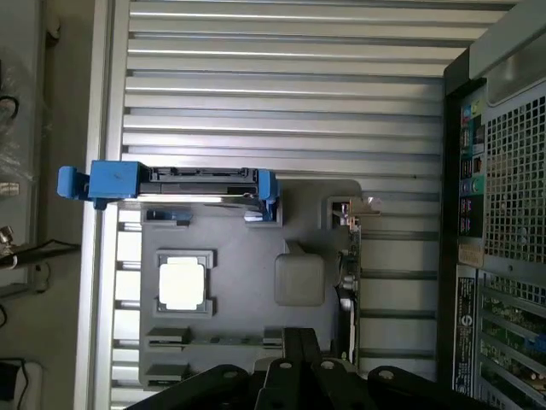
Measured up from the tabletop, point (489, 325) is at 3.1 cm.
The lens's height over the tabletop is 33.7 cm.
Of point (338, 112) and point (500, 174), point (500, 174) is higher.
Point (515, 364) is 7.3 cm above the tabletop.
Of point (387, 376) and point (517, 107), point (387, 376) is higher.
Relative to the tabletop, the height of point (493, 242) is 6.7 cm.
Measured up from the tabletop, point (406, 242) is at 0.0 cm.
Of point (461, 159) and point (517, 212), point (461, 159) is lower.
